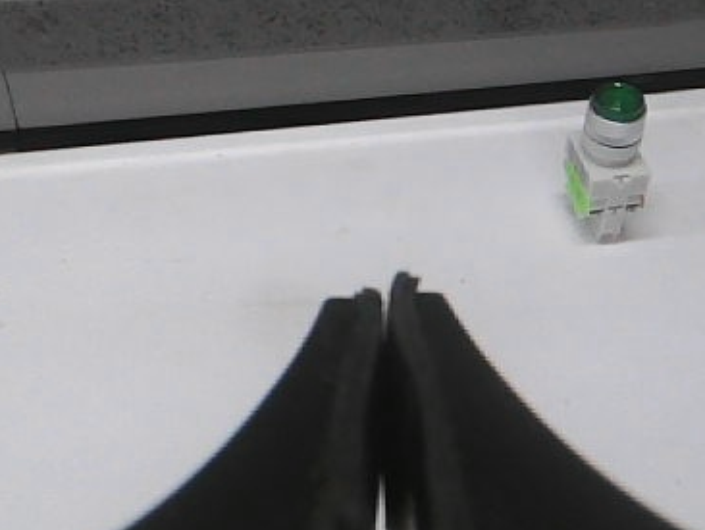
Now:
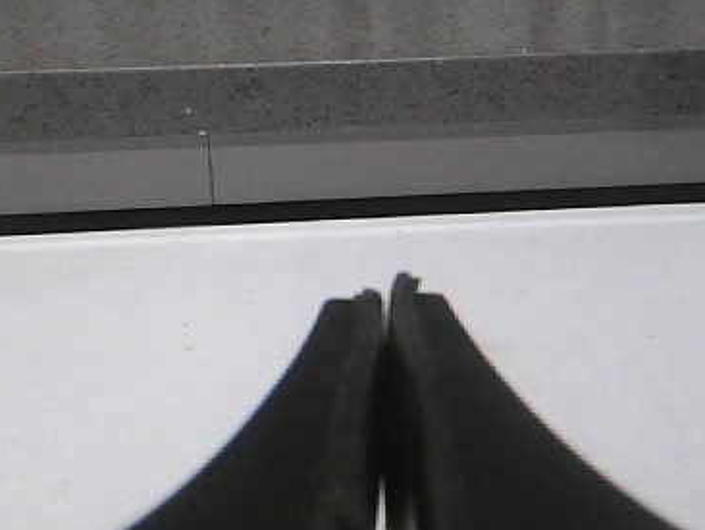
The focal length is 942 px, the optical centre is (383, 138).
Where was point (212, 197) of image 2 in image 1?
[13, 122]
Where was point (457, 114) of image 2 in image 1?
[276, 40]
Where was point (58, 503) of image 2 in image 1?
out of view
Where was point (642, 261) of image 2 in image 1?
[460, 185]
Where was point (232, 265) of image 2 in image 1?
[41, 207]
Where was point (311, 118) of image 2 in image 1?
[116, 49]
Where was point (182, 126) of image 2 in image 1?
out of view
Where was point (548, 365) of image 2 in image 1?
hidden
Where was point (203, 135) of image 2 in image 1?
out of view
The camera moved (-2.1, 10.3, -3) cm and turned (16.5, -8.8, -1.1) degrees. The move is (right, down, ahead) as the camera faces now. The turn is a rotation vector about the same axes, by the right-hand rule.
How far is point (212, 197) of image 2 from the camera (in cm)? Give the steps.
In image 1: (13, 122)
Lens distortion: small
Corrected for the turn = (13, 122) rotated by (-16.5, 8.8, 1.1) degrees = (160, 389)
Shift in y = 389 − 197 = 192 px
Pixels from centre = 389 − 138 = 251 px
Depth = (focal length × move down − pixels from centre × move ahead) / shift = (942 × 10.3 − 251 × (-3)) / 192 = (9702.6 − (-753)) / 192 = 10455.6 / 192 = 54.5 cm
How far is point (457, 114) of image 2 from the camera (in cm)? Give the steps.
In image 1: (276, 40)
Lens distortion: small
Corrected for the turn = (276, 40) rotated by (-16.5, 8.8, 1.1) degrees = (421, 313)
Shift in y = 313 − 114 = 199 px
Pixels from centre = 313 − 138 = 175 px
Depth = (focal length × move down − pixels from centre × move ahead) / shift = (942 × 10.3 − 175 × (-3)) / 199 = (9702.6 − (-525)) / 199 = 10227.6 / 199 = 51.4 cm
